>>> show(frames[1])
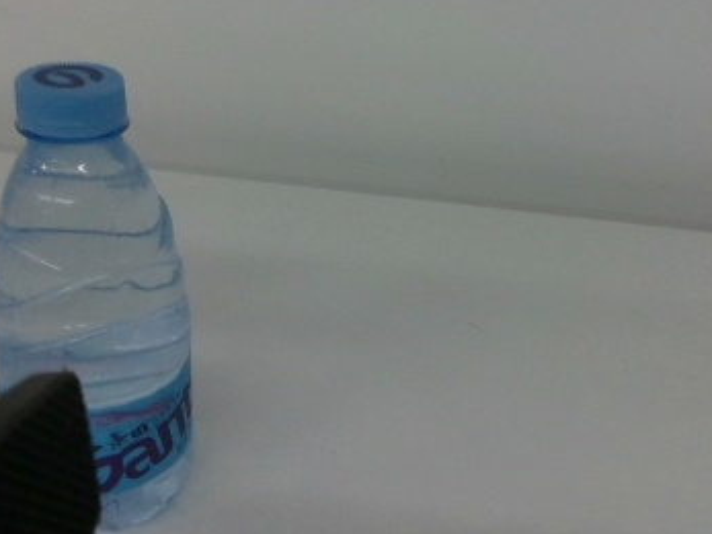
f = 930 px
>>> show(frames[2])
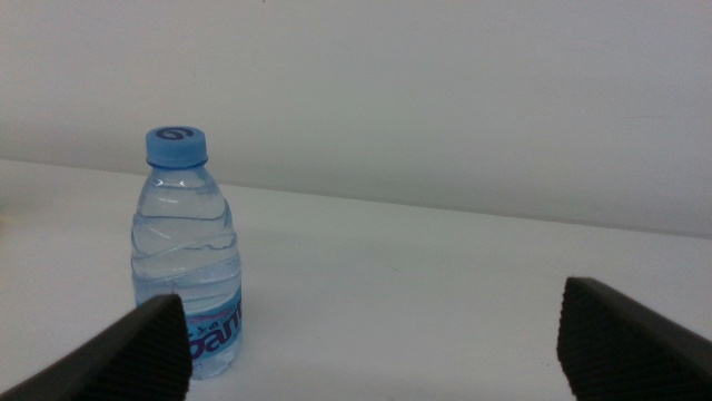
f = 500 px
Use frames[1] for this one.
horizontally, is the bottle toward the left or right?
left
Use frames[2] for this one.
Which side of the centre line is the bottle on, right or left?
left
